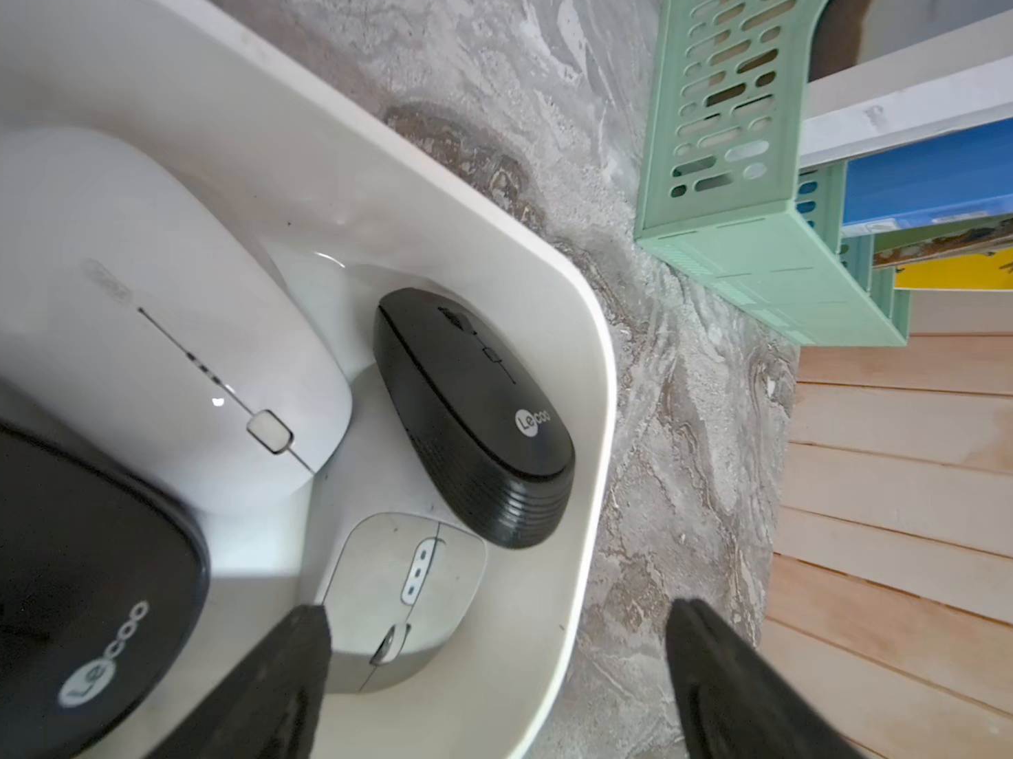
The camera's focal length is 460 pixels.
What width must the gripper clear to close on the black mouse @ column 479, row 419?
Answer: 46 mm
